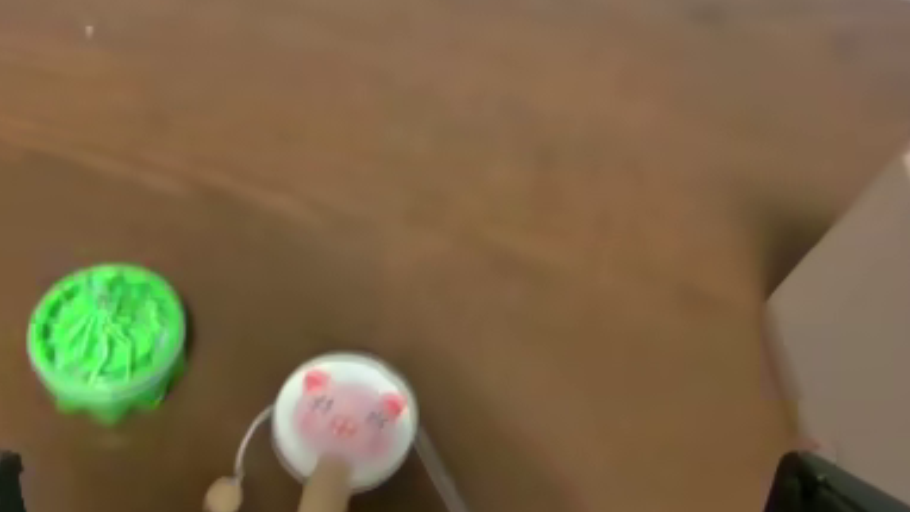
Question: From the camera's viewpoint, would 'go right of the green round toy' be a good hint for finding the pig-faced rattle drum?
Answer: yes

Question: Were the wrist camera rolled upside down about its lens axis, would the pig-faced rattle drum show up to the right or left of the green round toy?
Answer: left

